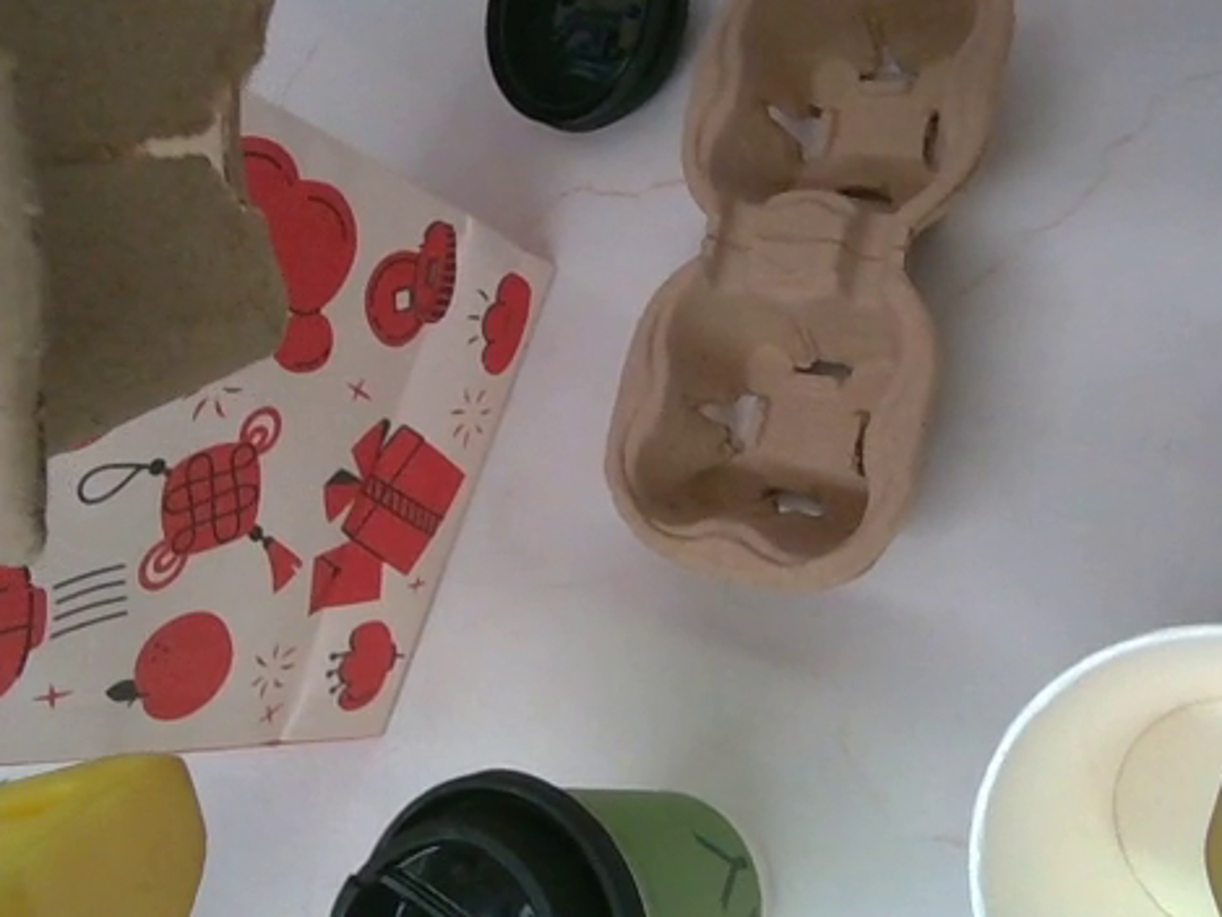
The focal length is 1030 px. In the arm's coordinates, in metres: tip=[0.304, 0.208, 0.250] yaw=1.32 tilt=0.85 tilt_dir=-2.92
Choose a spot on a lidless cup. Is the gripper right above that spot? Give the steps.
Lidless cup: at (1139, 837)
Going straight down, the gripper lands at: (980, 764)
Gap right in the image ~ 0.017 m
Gap up in the image ~ -0.021 m
Image right, in the arm's axes = (cos(yaw), sin(yaw)) = (cos(1.32), sin(1.32)) = (0.248, 0.969)
Image up, in the arm's axes = (-sin(yaw), cos(yaw)) = (-0.969, 0.248)
Move = gap right * image right + gap up * image up = 0.017 * (0.248, 0.969) + (-0.021) * (-0.969, 0.248) = (0.025, 0.011) m
New position = tip + move = (0.304, 0.208) + (0.025, 0.011) = (0.329, 0.219) m
Distance to move = sqrt(0.025**2 + 0.011**2) = 0.027 m
Lined up (within 0.02 m)? 0.027 >= 0.02, so no
